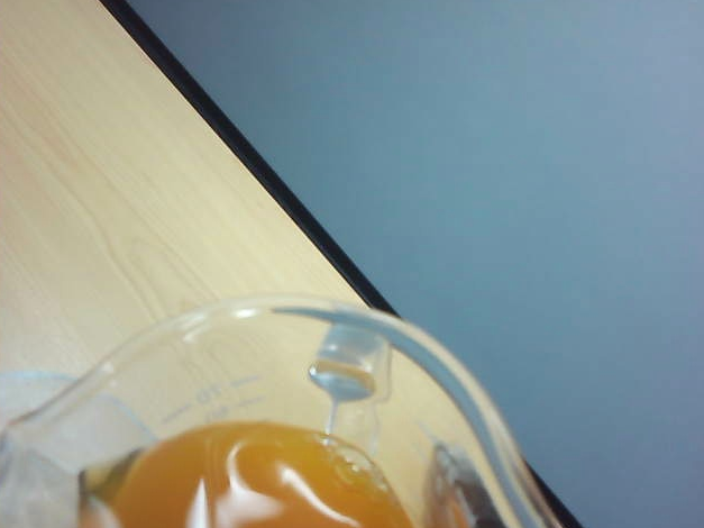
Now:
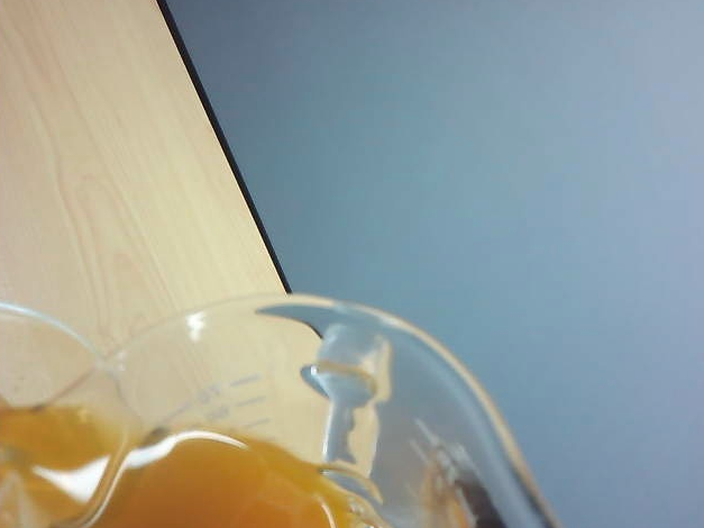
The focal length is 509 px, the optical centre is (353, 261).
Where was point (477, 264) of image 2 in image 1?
[549, 202]
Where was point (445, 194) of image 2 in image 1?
[493, 143]
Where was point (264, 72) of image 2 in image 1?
[281, 90]
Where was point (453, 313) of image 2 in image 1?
[540, 260]
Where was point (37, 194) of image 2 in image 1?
[94, 270]
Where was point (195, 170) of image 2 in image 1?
[232, 202]
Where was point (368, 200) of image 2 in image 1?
[418, 176]
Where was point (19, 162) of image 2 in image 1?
[70, 246]
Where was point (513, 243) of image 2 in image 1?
[581, 168]
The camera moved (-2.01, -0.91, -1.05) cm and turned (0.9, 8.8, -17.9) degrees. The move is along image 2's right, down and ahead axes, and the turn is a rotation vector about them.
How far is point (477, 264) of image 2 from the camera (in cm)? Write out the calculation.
Match in image 1: (549, 202)
Lens distortion: small
With the camera's turn undone = (549, 202) rotated by (-0.9, -8.8, 17.9) degrees = (471, 261)
Disparity in x = 471 - 477 = -6 px, too small to triangulate
Depth ~ 150.6 cm
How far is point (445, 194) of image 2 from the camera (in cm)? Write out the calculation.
Match in image 1: (493, 143)
Lens distortion: small
With the camera's turn undone = (493, 143) rotated by (-0.9, -8.8, 17.9) degrees = (439, 190)
Disparity in x = 439 - 445 = -6 px, too small to triangulate
Depth ~ 150.4 cm
